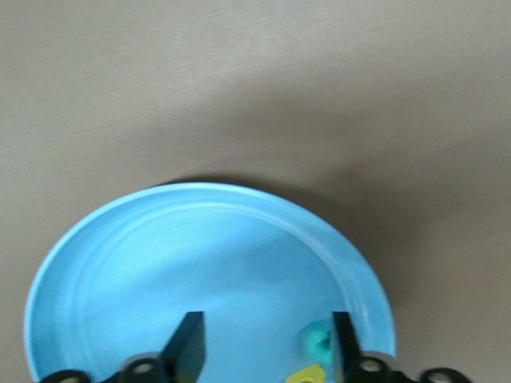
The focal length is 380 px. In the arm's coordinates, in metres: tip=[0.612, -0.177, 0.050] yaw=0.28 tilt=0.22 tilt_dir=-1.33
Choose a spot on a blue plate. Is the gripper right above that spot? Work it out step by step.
Blue plate: pixel (234, 253)
Where the gripper would land: (273, 270)
Offset right in the image ≈ -0.022 m
Offset up in the image ≈ 0.011 m
Image right, in the arm's axes = (cos(yaw), sin(yaw)) = (cos(0.28), sin(0.28)) = (0.961, 0.276)
Image up, in the arm's axes = (-sin(yaw), cos(yaw)) = (-0.276, 0.961)
Move = offset right × image right + offset up × image up = -0.022 × (0.961, 0.276) + 0.011 × (-0.276, 0.961) = (-0.024, 0.004) m
New position = tip + move = (0.612, -0.177) + (-0.024, 0.004) = (0.588, -0.173) m
Distance to move = √((-0.024)² + 0.004²) = 0.024 m
Lined up (within 0.02 m)? 0.024 ≥ 0.02, so no
